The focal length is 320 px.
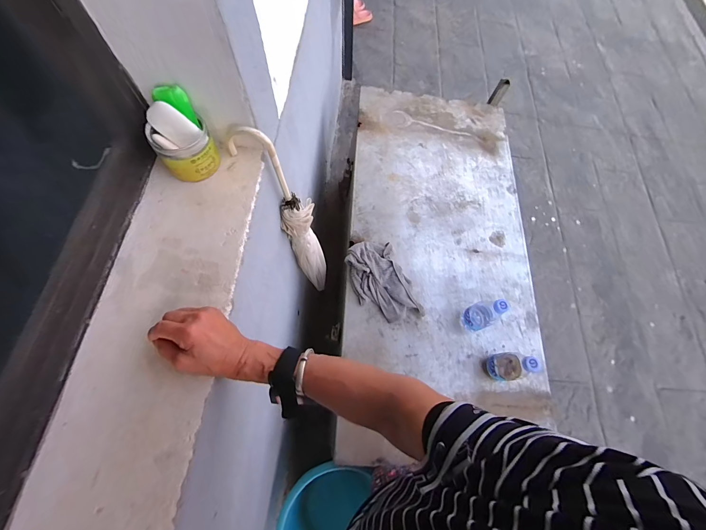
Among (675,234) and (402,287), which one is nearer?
(402,287)

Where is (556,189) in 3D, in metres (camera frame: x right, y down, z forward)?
(1.209, -0.447, 1.896)

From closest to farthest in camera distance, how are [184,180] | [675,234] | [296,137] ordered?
[184,180], [296,137], [675,234]

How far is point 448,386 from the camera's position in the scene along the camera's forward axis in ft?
2.784

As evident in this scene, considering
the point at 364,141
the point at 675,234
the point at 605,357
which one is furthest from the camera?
the point at 675,234

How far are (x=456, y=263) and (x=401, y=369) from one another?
358 mm

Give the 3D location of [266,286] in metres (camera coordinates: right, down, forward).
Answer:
(-0.169, 0.042, 0.624)

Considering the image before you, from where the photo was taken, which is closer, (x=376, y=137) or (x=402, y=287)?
(x=402, y=287)

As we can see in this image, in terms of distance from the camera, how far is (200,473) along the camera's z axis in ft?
1.337

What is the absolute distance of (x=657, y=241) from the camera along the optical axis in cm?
201.7

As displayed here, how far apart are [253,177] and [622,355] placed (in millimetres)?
2067

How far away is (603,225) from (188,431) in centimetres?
229.5

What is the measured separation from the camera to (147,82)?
0.470 meters

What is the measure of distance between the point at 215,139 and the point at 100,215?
0.710 ft

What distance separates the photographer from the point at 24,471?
371mm

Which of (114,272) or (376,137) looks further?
(376,137)

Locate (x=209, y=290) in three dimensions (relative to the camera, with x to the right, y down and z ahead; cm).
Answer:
(-20.6, 3.7, 45.8)

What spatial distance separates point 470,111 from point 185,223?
114.1cm

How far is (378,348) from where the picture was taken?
0.853 m

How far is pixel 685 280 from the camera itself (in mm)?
1995

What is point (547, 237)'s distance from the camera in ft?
5.859

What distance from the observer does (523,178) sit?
73.28 inches

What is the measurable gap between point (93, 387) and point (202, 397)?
0.447ft
